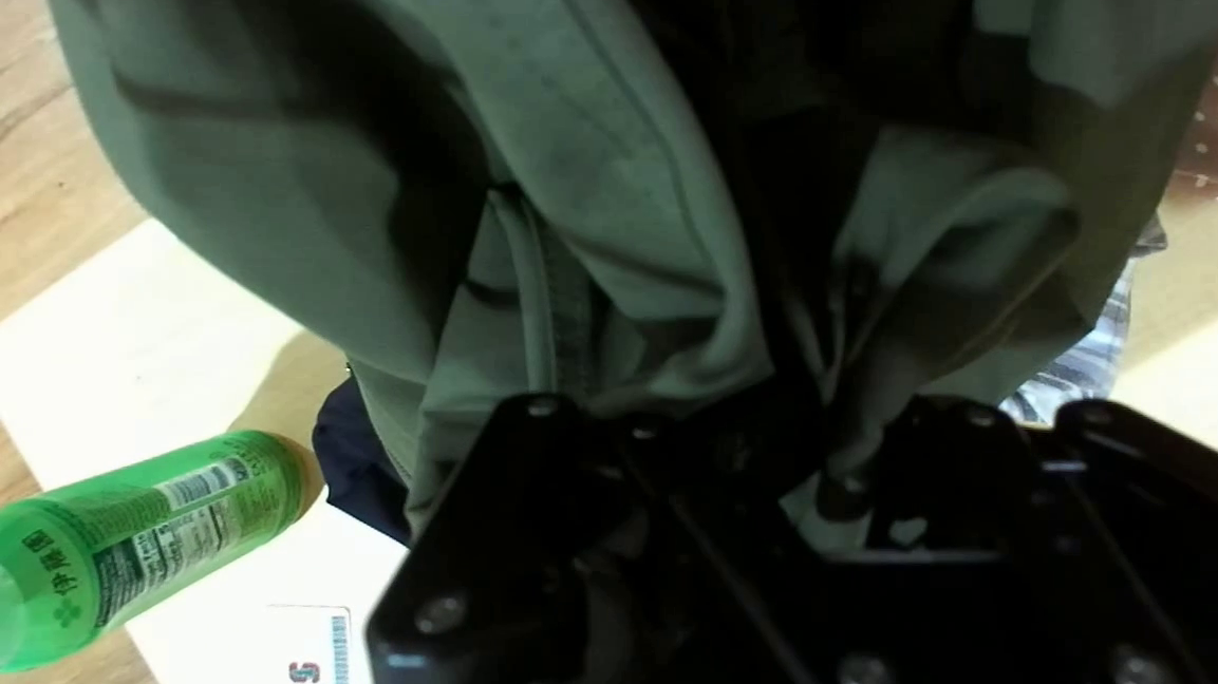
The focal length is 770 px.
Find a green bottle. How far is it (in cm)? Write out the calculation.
Pixel: (158, 542)
Endpoints: (125, 467), (167, 597)
Size in the image = sqrt((167 - 125)**2 + (597 - 467)**2) = 137 px
True size ~ 6.4 cm
Distance = focal length * true size / size in the image = 770 * 6.4 / 137 = 36.0 cm
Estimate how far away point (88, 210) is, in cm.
96.6
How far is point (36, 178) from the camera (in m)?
0.970
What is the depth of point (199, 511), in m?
0.372
